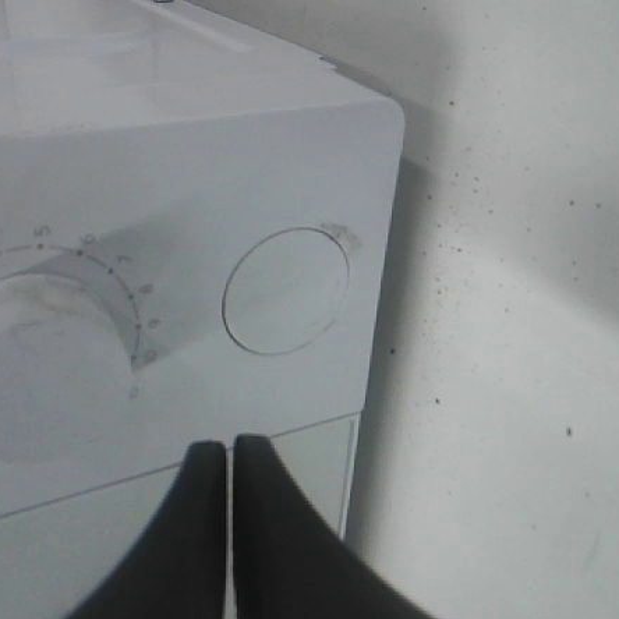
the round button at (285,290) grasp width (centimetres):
3.3
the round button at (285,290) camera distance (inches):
6.4
